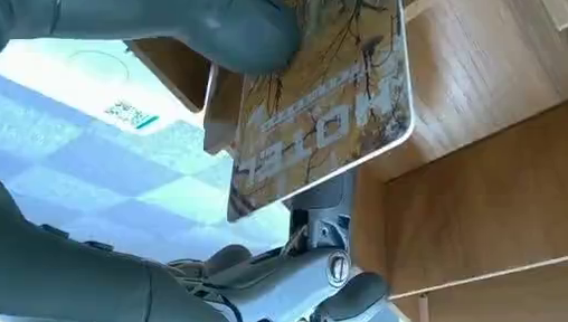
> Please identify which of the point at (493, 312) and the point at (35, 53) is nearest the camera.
The point at (493, 312)
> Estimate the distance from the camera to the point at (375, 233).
202 mm
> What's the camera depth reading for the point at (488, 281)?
196 mm
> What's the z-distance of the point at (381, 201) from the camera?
212 mm
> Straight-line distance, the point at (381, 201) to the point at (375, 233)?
17 mm
